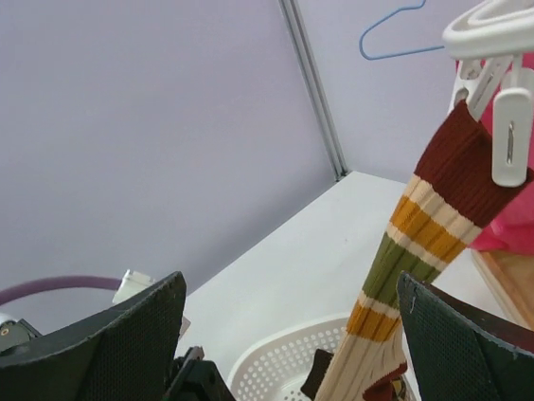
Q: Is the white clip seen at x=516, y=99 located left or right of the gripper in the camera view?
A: right
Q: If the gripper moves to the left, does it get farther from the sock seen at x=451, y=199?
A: yes
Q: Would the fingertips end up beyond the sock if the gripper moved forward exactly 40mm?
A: no
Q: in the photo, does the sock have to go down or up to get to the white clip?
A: up
